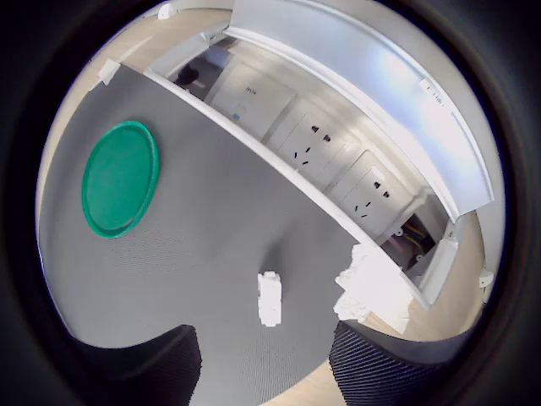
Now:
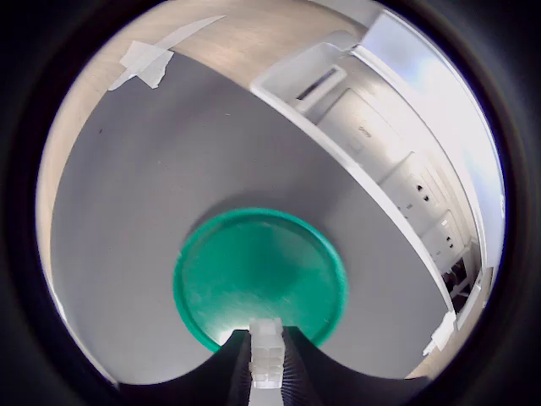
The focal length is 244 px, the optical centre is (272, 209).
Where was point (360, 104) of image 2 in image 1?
[250, 71]
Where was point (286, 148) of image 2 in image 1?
[147, 94]
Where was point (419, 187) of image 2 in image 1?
[315, 128]
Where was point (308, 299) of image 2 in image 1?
[137, 176]
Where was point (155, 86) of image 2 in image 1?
[107, 84]
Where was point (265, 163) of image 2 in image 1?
[135, 104]
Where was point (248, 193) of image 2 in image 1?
[125, 120]
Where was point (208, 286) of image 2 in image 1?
[97, 174]
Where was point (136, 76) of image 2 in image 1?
[102, 81]
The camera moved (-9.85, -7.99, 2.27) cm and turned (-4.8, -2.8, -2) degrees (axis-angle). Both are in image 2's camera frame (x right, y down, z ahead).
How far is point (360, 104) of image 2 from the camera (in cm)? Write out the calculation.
Same point in image 1: (250, 71)
Lens distortion: too large to triangulate
Depth by eye ≈ 19.8 cm
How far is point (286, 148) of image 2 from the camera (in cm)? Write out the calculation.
Same point in image 1: (147, 94)
Lens distortion: too large to triangulate
Depth by eye ≈ 11.3 cm
